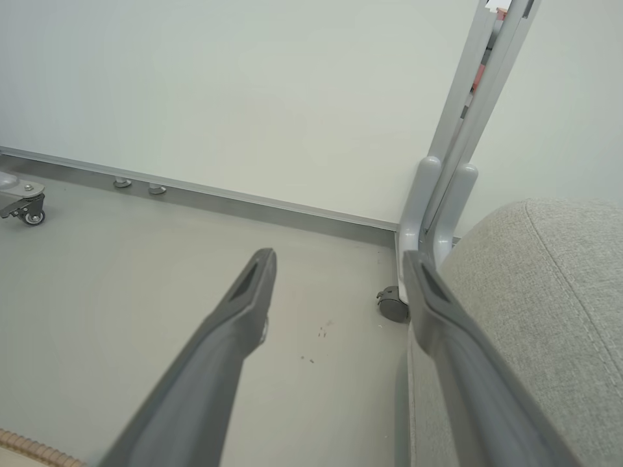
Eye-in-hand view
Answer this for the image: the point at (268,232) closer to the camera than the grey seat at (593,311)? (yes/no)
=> No.
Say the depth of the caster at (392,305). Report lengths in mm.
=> 534 mm.
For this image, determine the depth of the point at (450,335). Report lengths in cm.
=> 7.5 cm.
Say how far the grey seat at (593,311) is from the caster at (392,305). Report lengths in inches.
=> 14.5 in.
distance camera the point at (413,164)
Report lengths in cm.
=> 57.3 cm.
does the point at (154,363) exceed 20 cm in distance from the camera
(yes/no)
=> Yes.
